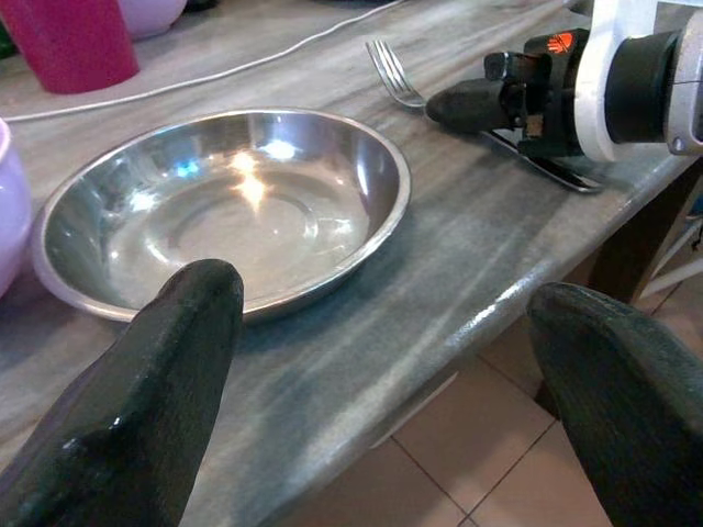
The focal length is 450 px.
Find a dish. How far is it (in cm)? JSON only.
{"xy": [230, 208], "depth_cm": 23.3}
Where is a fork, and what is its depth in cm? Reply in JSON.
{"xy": [391, 76], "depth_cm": 35.3}
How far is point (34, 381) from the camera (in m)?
0.163
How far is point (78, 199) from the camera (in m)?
0.203
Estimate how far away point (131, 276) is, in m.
0.192
